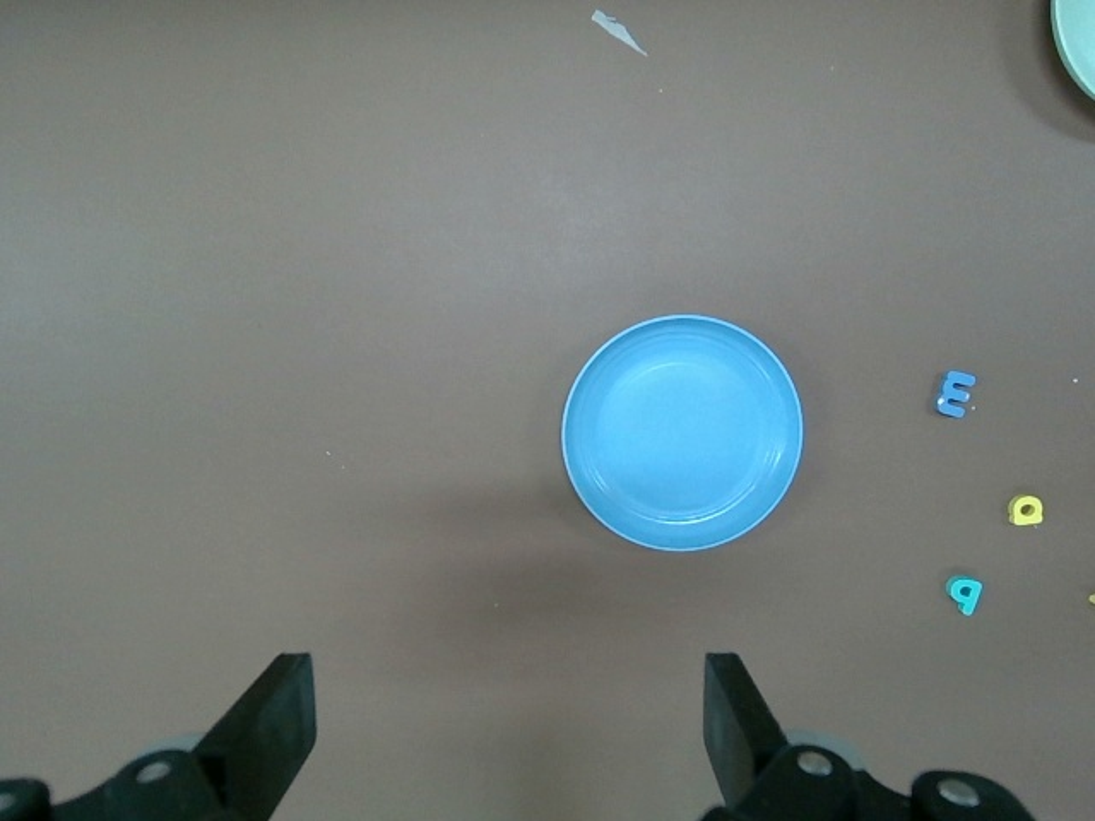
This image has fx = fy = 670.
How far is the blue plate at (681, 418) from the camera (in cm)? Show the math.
True span ≈ 19.6 cm
Opposite edges: (562, 432), (801, 432)
Apparent span = 801 - 562 = 239 px
Distance = focal length * true span / apparent span = 670 * 19.6 / 239 = 54.9 cm
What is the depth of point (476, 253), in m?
0.560
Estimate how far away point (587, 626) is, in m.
0.594
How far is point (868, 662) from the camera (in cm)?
58.8
